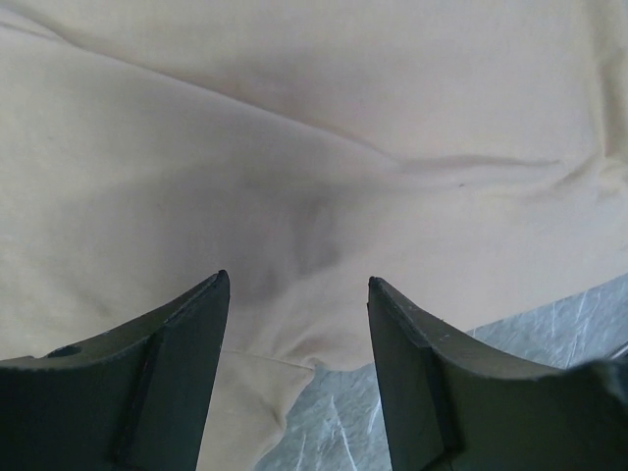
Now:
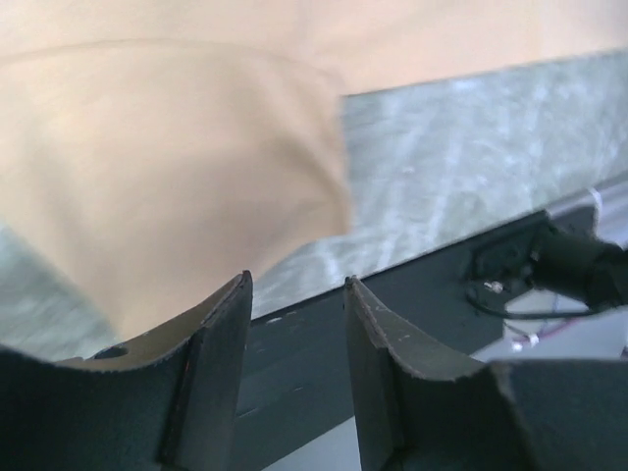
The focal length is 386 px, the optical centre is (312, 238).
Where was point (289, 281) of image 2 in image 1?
out of view
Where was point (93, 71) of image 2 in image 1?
out of view
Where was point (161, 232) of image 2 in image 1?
out of view
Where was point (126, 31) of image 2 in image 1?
hidden
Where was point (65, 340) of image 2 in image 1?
out of view
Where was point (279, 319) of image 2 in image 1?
out of view
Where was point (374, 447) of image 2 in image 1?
on the gripper
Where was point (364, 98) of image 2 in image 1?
hidden
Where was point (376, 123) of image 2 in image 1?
hidden
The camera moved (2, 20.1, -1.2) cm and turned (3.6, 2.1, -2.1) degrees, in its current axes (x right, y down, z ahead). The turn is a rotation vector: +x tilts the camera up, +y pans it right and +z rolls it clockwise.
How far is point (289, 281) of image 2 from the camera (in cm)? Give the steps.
Match in image 1: out of view, so can't triangulate
Estimated depth ≈ 26.5 cm
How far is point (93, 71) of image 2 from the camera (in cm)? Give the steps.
Match in image 1: out of view, so can't triangulate
Estimated depth ≈ 18.2 cm
